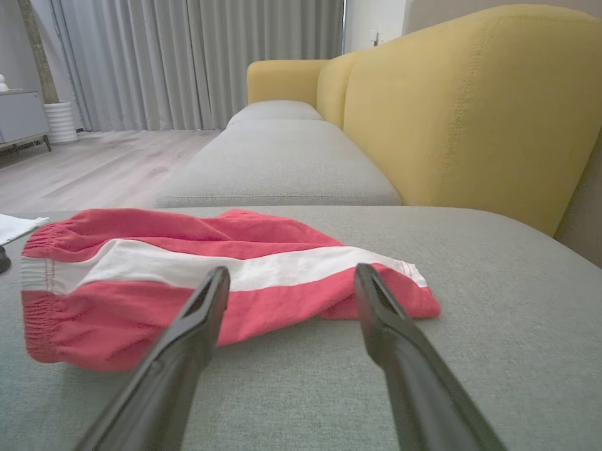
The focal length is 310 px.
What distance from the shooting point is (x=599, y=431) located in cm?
17.7

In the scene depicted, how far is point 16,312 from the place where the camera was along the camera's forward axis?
240 millimetres

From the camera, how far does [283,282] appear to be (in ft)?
0.784

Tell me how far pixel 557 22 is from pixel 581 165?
0.260 m

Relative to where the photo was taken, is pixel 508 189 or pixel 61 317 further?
pixel 508 189

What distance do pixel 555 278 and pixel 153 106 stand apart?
3.978 meters

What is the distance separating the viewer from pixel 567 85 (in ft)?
1.796

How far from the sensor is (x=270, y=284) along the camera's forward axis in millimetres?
235

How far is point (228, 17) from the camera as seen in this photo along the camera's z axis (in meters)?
3.230

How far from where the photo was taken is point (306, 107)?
7.379ft

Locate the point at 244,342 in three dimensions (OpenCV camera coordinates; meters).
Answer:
(-0.042, 0.087, 0.223)

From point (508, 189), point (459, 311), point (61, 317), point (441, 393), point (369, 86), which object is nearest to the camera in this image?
point (441, 393)

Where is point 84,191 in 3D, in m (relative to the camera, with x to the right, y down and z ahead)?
(-1.206, -0.189, 1.680)

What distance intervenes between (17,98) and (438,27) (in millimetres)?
2937

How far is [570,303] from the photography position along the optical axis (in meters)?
0.285

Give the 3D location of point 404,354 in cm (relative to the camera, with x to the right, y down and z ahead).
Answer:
(2.4, 3.0, 7.1)

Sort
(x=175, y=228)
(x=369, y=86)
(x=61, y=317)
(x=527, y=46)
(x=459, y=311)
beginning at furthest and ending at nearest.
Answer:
(x=369, y=86) > (x=527, y=46) > (x=459, y=311) > (x=175, y=228) > (x=61, y=317)

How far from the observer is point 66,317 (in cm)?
16.4

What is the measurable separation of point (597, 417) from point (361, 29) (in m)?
2.941

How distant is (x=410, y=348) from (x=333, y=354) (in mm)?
160

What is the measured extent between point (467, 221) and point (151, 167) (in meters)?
2.136

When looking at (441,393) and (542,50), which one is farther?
(542,50)

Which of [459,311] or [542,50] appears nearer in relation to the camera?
[459,311]
